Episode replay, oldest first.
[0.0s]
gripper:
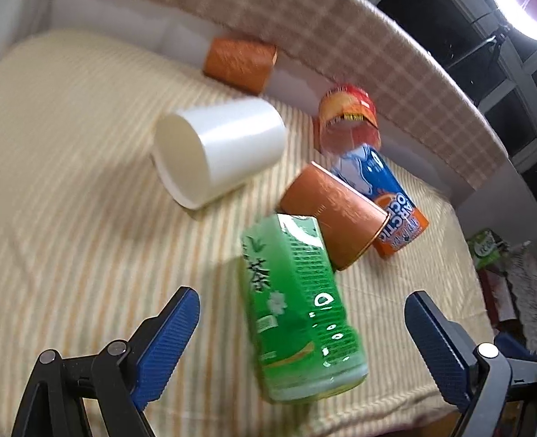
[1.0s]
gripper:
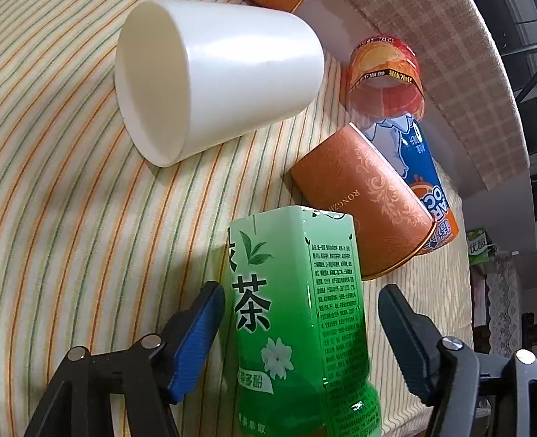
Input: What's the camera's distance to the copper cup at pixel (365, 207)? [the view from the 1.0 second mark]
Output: I'd say 14.4 cm.
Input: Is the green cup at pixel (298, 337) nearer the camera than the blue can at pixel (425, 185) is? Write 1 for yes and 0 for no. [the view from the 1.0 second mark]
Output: 1
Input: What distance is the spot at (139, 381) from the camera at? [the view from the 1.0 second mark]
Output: Close to 6.0 cm.
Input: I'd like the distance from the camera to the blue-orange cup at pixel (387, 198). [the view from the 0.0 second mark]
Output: 27.4 cm or so.
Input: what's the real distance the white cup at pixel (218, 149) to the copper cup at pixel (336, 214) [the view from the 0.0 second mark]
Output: Estimated: 10.7 cm.
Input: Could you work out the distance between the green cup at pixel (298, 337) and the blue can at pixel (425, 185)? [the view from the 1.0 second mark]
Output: roughly 18.0 cm
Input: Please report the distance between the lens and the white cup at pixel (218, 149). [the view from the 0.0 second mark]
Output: 17.1 cm from the camera.
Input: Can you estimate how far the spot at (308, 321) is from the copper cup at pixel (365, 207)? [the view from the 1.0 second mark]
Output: The distance is about 8.0 cm.
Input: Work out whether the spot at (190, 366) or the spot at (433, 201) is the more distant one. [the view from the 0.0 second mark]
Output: The spot at (433, 201) is more distant.
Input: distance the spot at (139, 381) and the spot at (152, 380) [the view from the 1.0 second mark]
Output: Approximately 0.4 cm.
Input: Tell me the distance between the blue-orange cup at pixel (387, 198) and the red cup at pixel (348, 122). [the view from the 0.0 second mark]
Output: approx 10.3 cm
